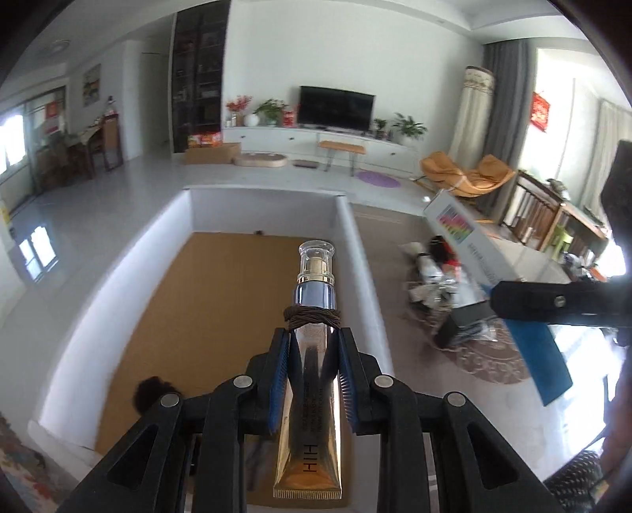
* **pixel of the gold cosmetic tube:** column 313, row 355
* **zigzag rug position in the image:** Not found.
* **depth reading for the surface at column 416, row 351 (m):** 0.31
